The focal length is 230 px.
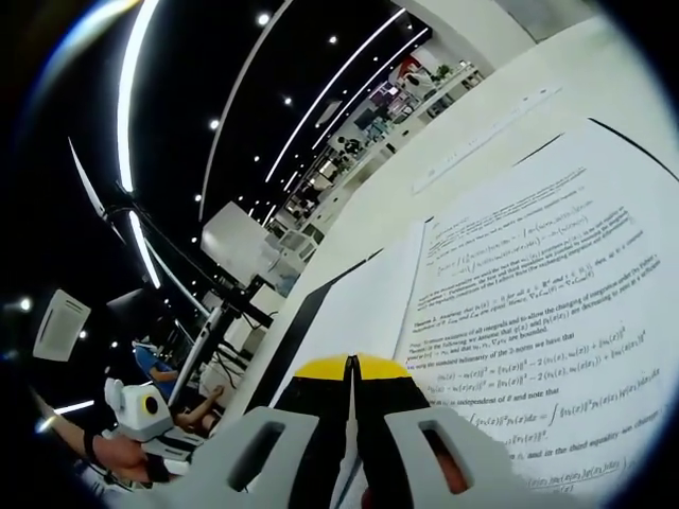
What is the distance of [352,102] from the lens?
5.127 meters

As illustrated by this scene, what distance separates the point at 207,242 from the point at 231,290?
466.2 cm

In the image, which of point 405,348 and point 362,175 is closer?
point 405,348

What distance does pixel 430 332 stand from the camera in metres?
0.116

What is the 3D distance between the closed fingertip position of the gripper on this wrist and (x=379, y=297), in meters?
0.081

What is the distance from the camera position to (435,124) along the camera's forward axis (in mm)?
607

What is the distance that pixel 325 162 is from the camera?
5.299 meters

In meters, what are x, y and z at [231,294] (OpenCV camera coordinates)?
(-0.318, 0.096, 0.554)

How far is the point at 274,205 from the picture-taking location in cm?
554.8

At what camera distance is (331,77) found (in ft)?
12.261

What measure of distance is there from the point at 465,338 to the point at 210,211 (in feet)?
17.849

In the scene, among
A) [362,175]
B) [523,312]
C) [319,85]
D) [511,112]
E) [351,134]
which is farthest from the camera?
[351,134]

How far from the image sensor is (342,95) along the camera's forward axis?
16.610ft

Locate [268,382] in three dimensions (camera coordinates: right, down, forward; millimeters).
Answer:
(-117, 184, 284)

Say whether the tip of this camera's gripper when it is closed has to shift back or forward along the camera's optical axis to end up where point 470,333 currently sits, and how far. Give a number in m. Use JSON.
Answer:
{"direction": "back", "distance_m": 0.034}

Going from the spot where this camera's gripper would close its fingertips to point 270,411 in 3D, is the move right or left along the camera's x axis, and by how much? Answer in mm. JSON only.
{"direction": "left", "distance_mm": 28}

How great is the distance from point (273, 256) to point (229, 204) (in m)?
1.951

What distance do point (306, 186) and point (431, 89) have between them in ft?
11.932

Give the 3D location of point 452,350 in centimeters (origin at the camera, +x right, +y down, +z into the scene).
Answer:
(5.1, 4.4, 9.4)

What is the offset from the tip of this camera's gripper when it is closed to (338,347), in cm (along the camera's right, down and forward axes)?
(-1.2, 2.0, 7.1)

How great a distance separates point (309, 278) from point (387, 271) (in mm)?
352

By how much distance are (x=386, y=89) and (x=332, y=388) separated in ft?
17.506

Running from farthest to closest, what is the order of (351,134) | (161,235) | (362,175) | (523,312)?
1. (351,134)
2. (362,175)
3. (161,235)
4. (523,312)

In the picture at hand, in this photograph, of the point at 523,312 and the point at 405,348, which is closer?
the point at 523,312

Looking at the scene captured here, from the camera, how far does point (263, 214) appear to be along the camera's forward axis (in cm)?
549.9

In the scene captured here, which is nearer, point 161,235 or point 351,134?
point 161,235

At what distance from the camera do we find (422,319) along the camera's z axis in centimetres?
12.8
